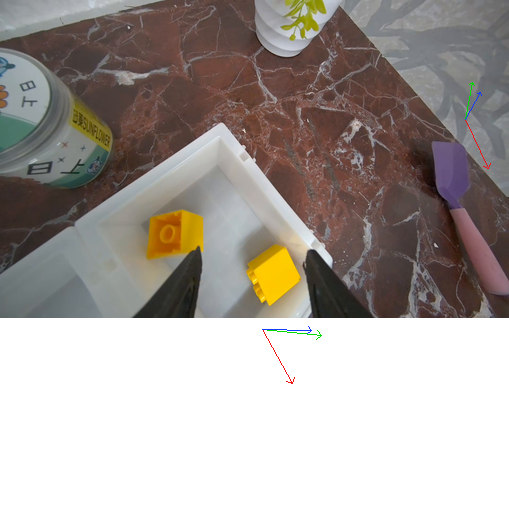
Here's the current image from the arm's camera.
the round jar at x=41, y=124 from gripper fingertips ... 162 millimeters
